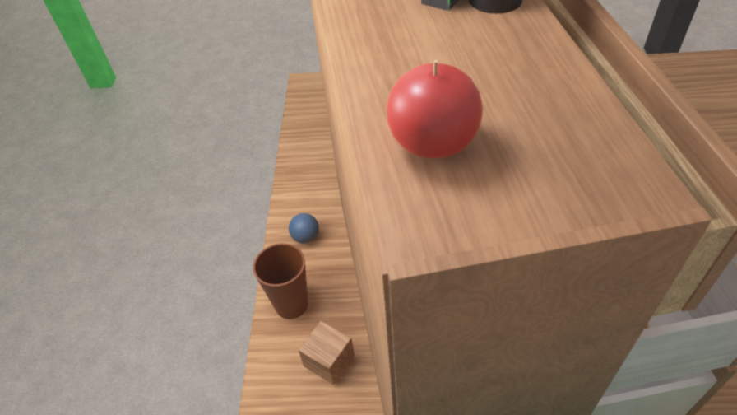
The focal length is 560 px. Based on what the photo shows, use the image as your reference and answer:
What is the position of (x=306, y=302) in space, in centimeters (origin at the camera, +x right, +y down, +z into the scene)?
(-9.5, 14.5, 85.9)

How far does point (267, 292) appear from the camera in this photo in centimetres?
80.0

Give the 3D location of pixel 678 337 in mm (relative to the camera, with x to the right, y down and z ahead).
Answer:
(285, 119, 519)

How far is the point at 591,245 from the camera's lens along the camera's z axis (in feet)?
1.122

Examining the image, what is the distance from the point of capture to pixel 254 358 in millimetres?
824

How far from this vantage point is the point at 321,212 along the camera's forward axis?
1001 mm

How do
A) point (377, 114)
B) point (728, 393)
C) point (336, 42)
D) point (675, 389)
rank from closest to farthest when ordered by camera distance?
point (377, 114)
point (336, 42)
point (675, 389)
point (728, 393)

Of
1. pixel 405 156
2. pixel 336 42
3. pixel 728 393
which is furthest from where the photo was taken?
pixel 728 393

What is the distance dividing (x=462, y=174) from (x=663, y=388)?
42.7 cm

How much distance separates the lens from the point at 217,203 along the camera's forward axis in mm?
2220

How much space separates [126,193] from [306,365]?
1.765m

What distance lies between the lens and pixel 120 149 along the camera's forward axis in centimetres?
247.0

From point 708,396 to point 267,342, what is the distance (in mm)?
578

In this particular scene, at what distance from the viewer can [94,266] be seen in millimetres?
2055

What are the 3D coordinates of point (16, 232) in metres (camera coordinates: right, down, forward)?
(-1.369, 0.097, 2.188)

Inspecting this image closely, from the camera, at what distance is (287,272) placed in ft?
2.829

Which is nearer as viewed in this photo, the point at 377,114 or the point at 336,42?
the point at 377,114

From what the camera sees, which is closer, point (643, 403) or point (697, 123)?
point (697, 123)

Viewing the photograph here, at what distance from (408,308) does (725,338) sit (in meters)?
0.372

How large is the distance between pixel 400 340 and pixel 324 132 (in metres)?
0.798

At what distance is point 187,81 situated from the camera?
9.079ft

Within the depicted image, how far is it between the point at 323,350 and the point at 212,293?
1275mm
